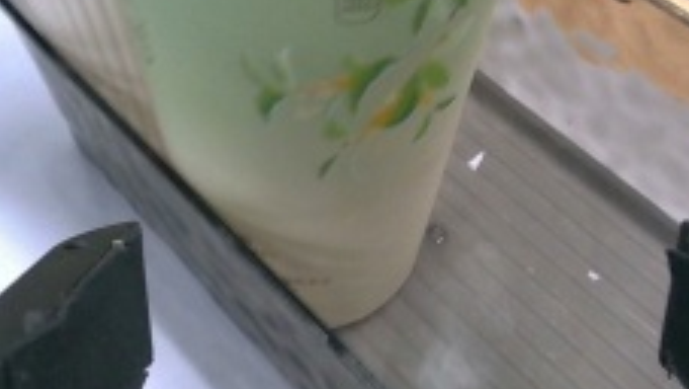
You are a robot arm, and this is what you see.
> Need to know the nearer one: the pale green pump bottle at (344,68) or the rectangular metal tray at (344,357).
the pale green pump bottle
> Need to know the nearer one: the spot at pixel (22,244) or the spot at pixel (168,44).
the spot at pixel (168,44)
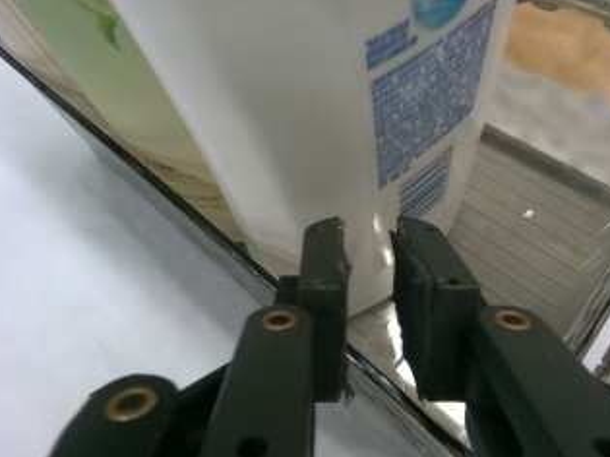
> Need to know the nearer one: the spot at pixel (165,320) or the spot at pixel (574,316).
the spot at pixel (574,316)
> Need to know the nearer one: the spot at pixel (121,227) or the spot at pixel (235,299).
the spot at pixel (235,299)
